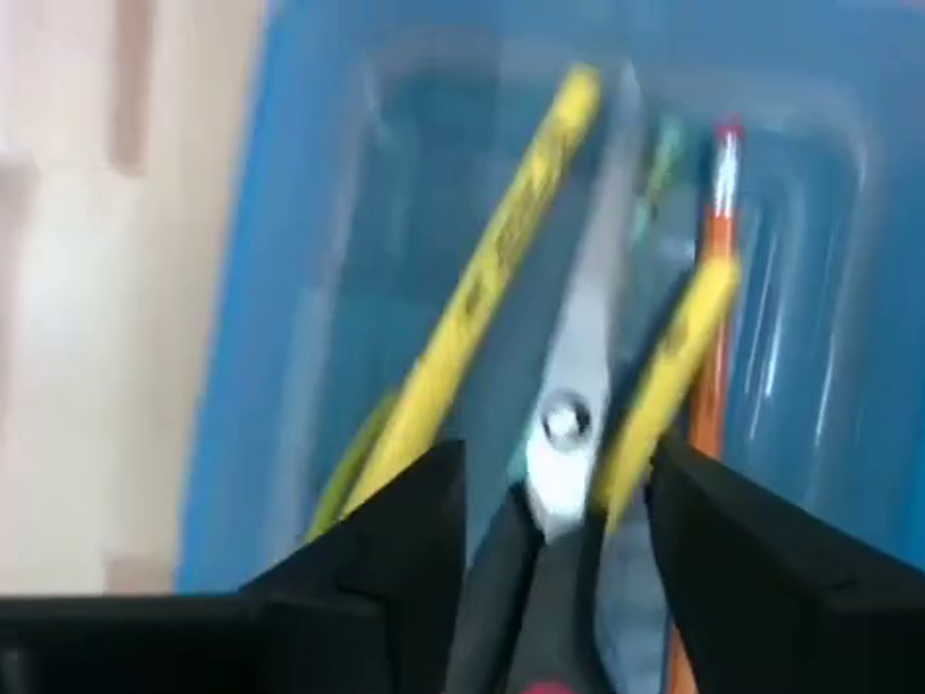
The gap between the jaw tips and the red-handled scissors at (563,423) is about 15 mm.
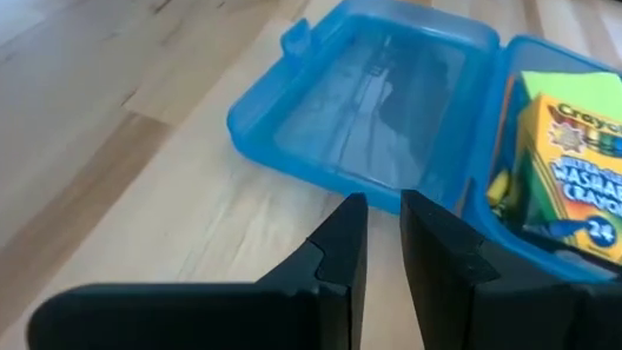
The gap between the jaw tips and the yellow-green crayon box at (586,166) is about 154 mm.
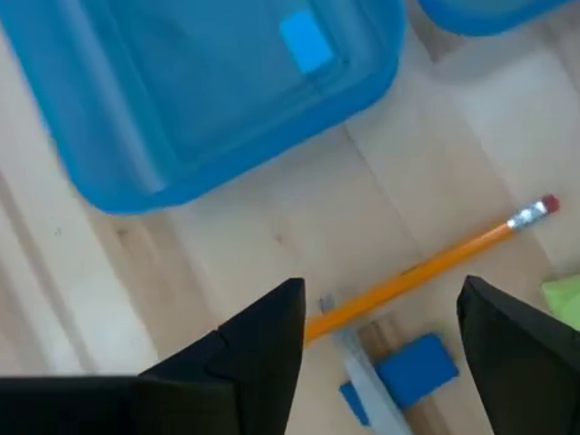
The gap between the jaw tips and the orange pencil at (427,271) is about 57 mm.
